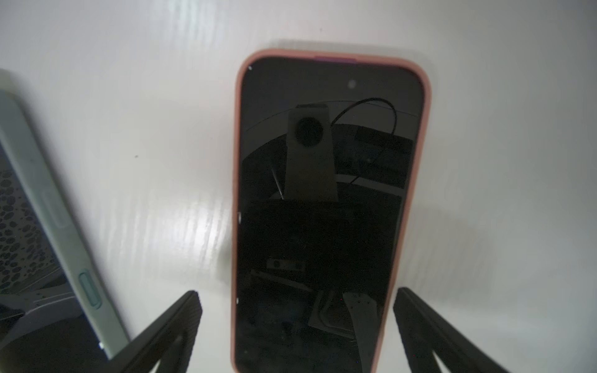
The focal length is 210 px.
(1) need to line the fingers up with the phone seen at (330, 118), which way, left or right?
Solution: right
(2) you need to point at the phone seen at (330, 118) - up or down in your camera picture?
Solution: up
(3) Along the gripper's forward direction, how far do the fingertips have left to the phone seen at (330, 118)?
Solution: 2.4 centimetres
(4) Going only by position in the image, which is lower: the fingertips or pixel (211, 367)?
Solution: pixel (211, 367)
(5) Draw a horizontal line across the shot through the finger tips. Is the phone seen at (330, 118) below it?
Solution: no
